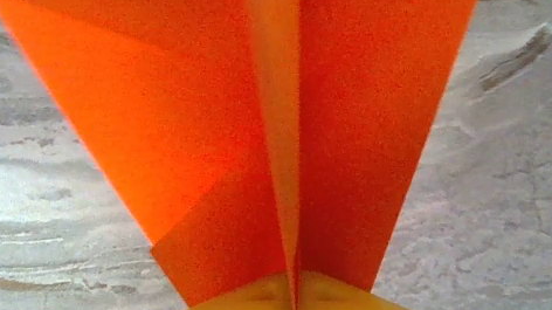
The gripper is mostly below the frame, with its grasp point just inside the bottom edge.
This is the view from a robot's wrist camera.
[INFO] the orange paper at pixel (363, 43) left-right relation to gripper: Right
